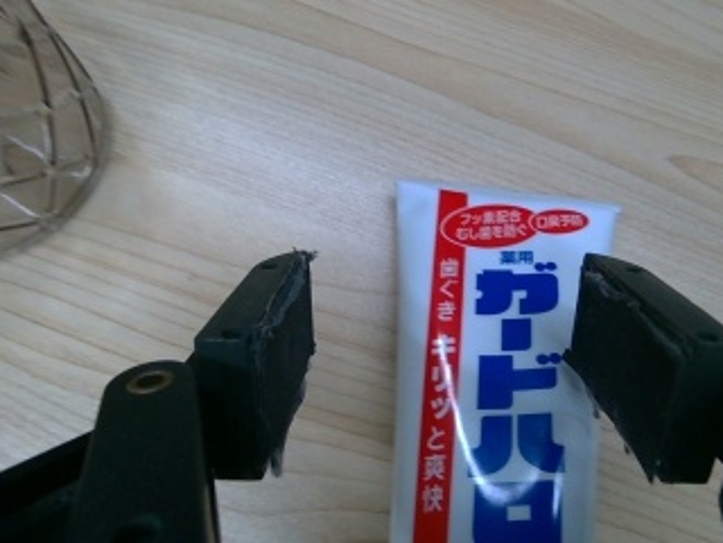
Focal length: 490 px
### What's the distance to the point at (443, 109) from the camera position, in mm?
Around 149 millimetres.

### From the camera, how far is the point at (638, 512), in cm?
Around 12.0 centimetres.

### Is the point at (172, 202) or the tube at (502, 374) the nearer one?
The tube at (502, 374).

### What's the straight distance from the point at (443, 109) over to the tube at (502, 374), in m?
Around 0.085 metres.

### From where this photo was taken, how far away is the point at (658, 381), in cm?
Around 6.7 centimetres.

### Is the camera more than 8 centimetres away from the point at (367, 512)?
Yep.

